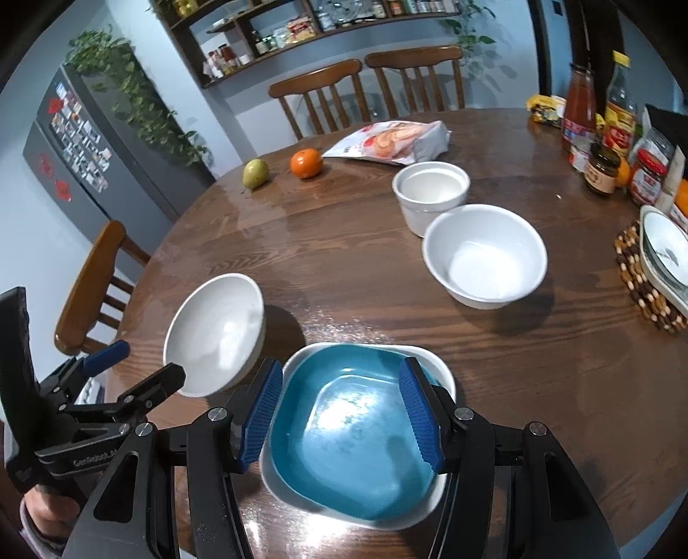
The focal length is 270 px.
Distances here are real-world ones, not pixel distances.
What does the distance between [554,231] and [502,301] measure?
172 mm

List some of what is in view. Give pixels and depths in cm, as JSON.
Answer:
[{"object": "blue dish", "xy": [356, 434], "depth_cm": 19.0}]

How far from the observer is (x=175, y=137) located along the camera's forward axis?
1014 mm

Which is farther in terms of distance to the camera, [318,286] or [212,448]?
[318,286]

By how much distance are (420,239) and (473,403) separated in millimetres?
192

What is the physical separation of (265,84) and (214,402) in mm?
1478

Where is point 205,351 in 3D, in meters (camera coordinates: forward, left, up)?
(0.291, 0.168, -0.071)

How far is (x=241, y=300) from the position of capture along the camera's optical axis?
287 millimetres

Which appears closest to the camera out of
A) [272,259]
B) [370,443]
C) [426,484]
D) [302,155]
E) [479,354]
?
[426,484]

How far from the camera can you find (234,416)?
77 millimetres

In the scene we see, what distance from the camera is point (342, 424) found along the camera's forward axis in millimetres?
200

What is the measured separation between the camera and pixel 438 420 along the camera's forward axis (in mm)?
76

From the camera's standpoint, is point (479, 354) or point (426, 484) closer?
point (426, 484)

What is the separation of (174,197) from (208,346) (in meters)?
1.222

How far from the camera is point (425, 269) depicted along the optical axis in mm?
272

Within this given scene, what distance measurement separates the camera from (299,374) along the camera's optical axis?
0.218 metres

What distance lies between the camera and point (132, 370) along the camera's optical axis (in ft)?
1.113

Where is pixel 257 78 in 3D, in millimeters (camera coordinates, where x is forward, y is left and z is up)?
(1001, 444, 1134)
